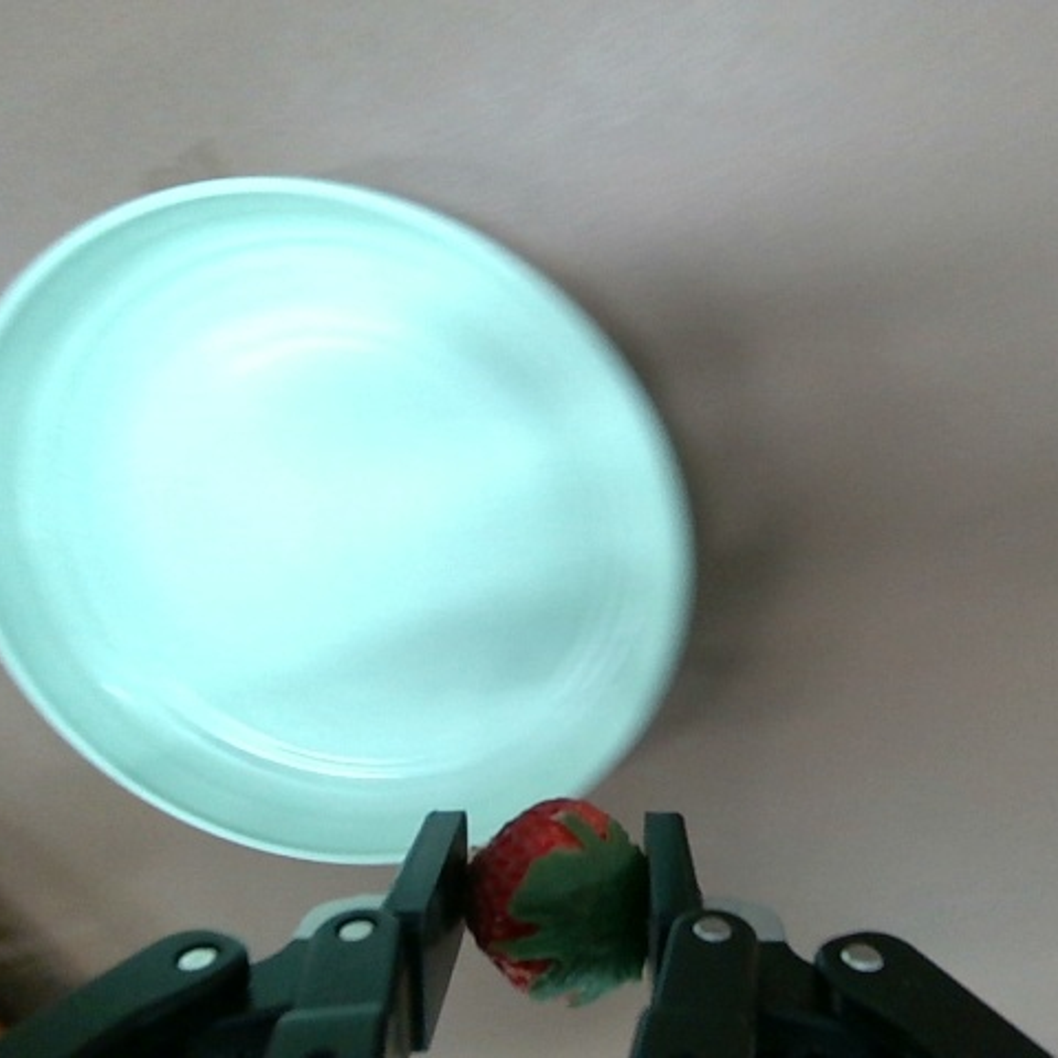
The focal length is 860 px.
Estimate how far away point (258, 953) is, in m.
0.31
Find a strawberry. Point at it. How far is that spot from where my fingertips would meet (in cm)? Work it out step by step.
Where the fingertips would meet: pixel (552, 861), depth ~ 16.4 cm
Strawberry: pixel (552, 900), depth ~ 13.6 cm
Ahead = object depth - fingertip depth = 13.6 - 16.4 = -2.8 cm
Right of the fingertips ~ 0.2 cm
Down from the fingertips ~ -0.5 cm
Total distance = sqrt(ahead**2 + right**2 + down**2) = sqrt((-2.8)**2 + 0.2**2 + (-0.5)**2) = 2.9 cm
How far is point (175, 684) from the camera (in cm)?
25.9
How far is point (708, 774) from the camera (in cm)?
27.7
